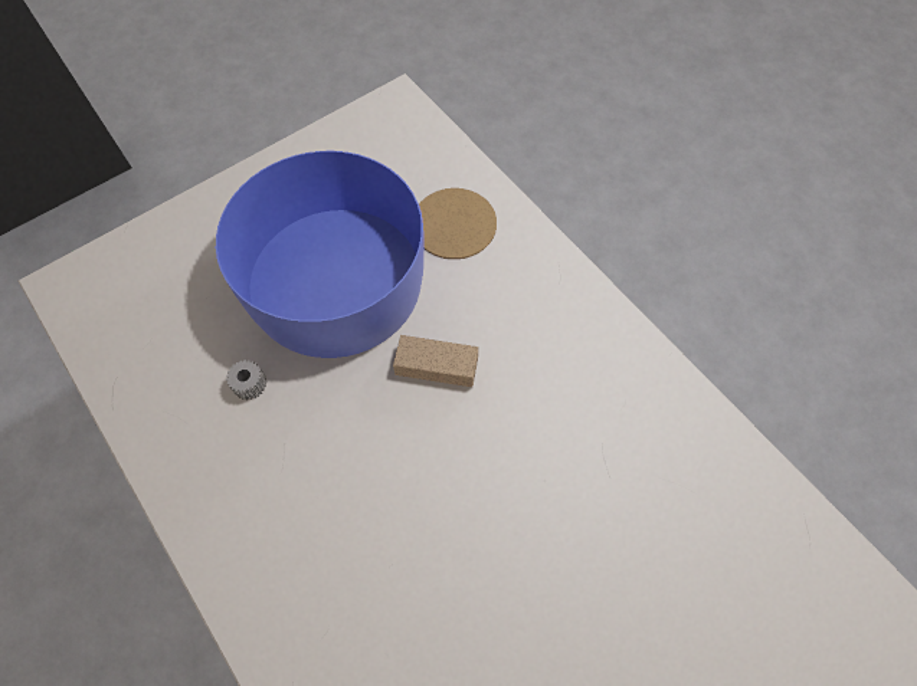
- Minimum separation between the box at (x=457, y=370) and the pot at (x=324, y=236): 1.2 cm
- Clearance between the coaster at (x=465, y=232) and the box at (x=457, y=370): 11.4 cm
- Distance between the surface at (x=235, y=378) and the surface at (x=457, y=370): 22.1 cm
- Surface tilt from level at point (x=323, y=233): 0°
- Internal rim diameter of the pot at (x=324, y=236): 20.0 cm
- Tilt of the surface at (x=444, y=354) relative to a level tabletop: 0°
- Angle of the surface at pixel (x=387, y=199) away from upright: 4°
